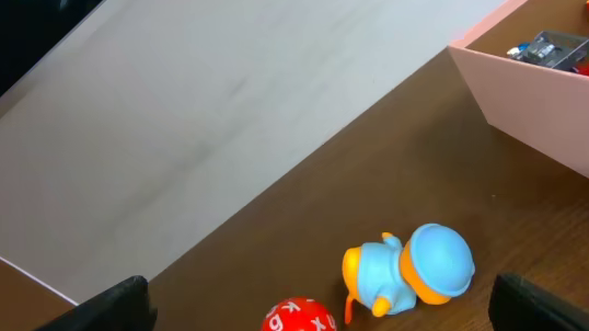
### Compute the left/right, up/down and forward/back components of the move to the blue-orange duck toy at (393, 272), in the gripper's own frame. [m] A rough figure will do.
0.05 metres right, 0.12 metres down, 0.14 metres forward.

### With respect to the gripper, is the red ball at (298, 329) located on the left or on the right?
Left.

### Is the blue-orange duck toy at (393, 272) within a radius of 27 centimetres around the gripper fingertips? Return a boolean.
True

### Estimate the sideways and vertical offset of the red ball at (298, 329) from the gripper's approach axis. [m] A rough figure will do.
0.02 metres left, 0.15 metres down.

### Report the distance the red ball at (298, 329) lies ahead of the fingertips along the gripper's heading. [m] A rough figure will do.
0.11 metres.

